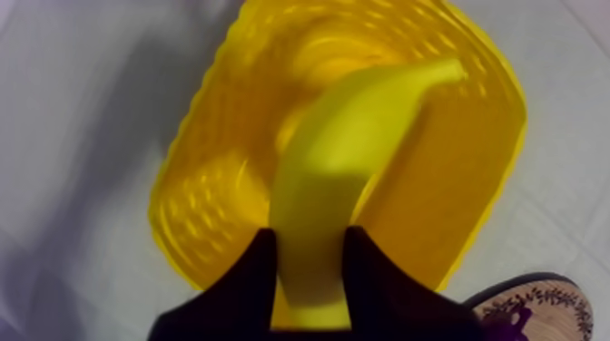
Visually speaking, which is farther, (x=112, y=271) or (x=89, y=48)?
(x=112, y=271)

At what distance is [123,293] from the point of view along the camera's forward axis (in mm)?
322

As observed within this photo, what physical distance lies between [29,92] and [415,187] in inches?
15.87

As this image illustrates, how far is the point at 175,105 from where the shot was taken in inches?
11.76

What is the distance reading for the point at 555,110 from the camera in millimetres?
309

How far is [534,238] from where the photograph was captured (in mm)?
329

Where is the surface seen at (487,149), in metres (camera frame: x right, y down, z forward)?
(0.121, -0.016, 0.210)

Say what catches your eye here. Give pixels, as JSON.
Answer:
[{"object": "banana", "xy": [340, 154]}]

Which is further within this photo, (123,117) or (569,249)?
(569,249)

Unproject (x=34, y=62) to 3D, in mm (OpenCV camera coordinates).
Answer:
(-296, -121, 285)

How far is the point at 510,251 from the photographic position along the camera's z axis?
1.083 feet

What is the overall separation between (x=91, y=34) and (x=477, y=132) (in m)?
0.36

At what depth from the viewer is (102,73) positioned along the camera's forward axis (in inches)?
11.46

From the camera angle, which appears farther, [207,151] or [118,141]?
[118,141]

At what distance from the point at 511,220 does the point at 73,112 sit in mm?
468

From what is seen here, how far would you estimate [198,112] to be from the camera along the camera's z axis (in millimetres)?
205

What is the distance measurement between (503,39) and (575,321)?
378mm

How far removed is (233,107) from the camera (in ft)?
0.84
